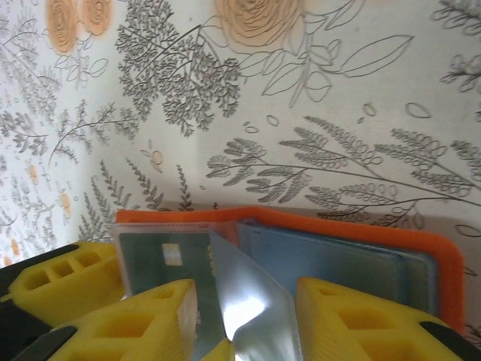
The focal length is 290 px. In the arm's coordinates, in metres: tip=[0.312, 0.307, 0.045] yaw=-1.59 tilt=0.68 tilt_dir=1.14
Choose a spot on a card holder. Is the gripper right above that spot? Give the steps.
Card holder: at (376, 233)
Going straight down, the gripper lands at: (270, 273)
Error right in the picture ≈ 0.031 m
Error up in the picture ≈ 0.017 m
Picture right, in the arm's axes = (cos(yaw), sin(yaw)) = (cos(-1.59), sin(-1.59)) = (-0.019, -1.000)
Picture up, in the arm's axes = (-sin(yaw), cos(yaw)) = (1.000, -0.019)
Move = error right · picture right + error up · picture up = 0.031 · (-0.019, -1.000) + 0.017 · (1.000, -0.019) = (0.016, -0.031) m
Goal = tip + move = (0.312, 0.307) + (0.016, -0.031) = (0.328, 0.276) m
Length of the move = √(0.016² + (-0.031)²) = 0.035 m
Lined up (within 0.02 m)? 0.035 ≥ 0.02, so no
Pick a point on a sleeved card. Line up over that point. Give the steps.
Sleeved card: at (161, 256)
Going straight down, the gripper lands at: (270, 273)
Error right in the picture ≈ -0.056 m
Error up in the picture ≈ -0.007 m (as if seen from straight overhead; perspective puts the point's pixel above the landing spot)
Picture right, in the arm's axes = (cos(yaw), sin(yaw)) = (cos(-1.59), sin(-1.59)) = (-0.019, -1.000)
Picture up, in the arm's axes = (-sin(yaw), cos(yaw)) = (1.000, -0.019)
Move = error right · picture right + error up · picture up = -0.056 · (-0.019, -1.000) + (-0.007) · (1.000, -0.019) = (-0.006, 0.056) m
Goal = tip + move = (0.312, 0.307) + (-0.006, 0.056) = (0.306, 0.363) m
Length of the move = √((-0.006)² + 0.056²) = 0.056 m
Lined up before the move (within 0.02 m)? 0.056 ≥ 0.02, so no
